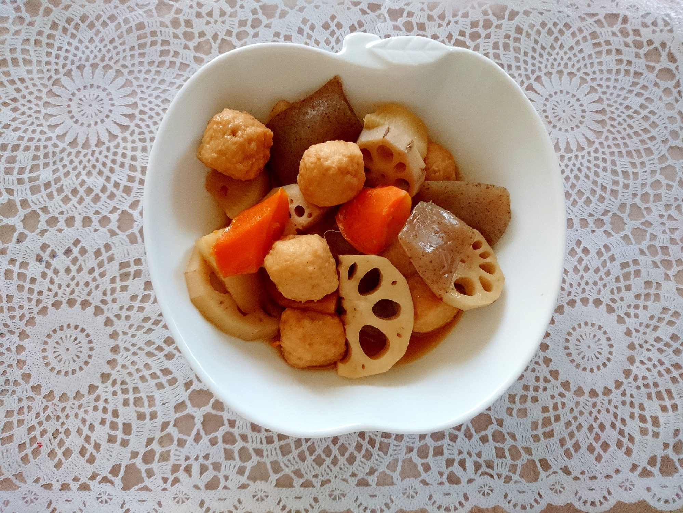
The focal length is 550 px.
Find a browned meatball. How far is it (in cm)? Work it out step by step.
Location: (302, 267)
Edge pixels: (270, 250), (337, 286)
Span in pixels = sqrt((337 - 270)**2 + (286 - 250)**2) = 76 px
Actual span ~ 3.2 cm
Depth = focal length * actual span / span in pixels = 550 * 3.2 / 76 = 23.2 cm
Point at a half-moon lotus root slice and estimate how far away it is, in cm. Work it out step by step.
Location: (373, 312)
Edge pixels: (372, 255), (375, 373)
Span in pixels = sqrt((375 - 372)**2 + (373 - 255)**2) = 118 px
Actual span ~ 5.2 cm
Depth = focal length * actual span / span in pixels = 550 * 5.2 / 118 = 24.2 cm
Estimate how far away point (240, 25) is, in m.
0.300
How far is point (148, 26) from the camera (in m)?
0.298
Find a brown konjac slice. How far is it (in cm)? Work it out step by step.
Location: (311, 127)
Edge pixels: (270, 164), (345, 97)
Span in pixels = sqrt((345 - 270)**2 + (164 - 97)**2) = 101 px
Actual span ~ 4.6 cm
Depth = focal length * actual span / span in pixels = 550 * 4.6 / 101 = 25.0 cm
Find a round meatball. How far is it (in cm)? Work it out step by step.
Location: (236, 144)
Edge pixels: (204, 135), (270, 154)
Span in pixels = sqrt((270 - 204)**2 + (154 - 135)**2) = 69 px
Actual span ~ 2.9 cm
Depth = focal length * actual span / span in pixels = 550 * 2.9 / 69 = 23.1 cm
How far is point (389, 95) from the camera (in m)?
0.256
